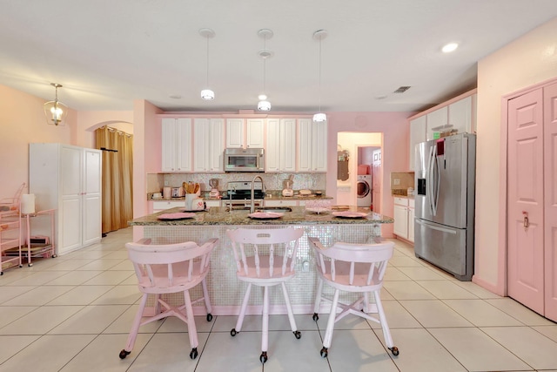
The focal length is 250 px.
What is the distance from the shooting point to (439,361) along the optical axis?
166cm

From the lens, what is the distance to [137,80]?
340 centimetres

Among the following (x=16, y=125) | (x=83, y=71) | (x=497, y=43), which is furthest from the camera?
(x=16, y=125)

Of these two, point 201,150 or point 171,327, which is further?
point 201,150

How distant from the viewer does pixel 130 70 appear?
308 cm

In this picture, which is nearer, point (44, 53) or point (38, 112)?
point (44, 53)

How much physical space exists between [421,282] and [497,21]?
105 inches

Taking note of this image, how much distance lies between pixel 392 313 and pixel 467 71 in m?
3.02

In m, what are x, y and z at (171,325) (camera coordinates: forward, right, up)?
(2.07, -0.89, -1.16)

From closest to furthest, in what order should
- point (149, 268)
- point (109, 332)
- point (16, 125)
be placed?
point (149, 268) → point (109, 332) → point (16, 125)

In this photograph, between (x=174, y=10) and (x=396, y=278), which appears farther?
(x=396, y=278)

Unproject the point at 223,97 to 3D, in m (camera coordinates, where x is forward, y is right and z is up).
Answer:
(4.09, -0.91, 1.46)

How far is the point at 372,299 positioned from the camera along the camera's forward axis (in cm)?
229

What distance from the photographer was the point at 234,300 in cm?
223

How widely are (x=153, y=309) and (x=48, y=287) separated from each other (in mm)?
1582

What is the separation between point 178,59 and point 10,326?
290cm

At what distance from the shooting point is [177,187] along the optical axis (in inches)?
196

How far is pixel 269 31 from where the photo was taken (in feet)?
7.50

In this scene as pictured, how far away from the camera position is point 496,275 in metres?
2.63

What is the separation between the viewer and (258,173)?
15.6 ft

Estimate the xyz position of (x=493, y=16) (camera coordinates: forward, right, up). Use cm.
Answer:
(205, 178, 140)

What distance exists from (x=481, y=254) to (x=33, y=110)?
666 centimetres

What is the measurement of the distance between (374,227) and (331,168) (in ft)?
9.17
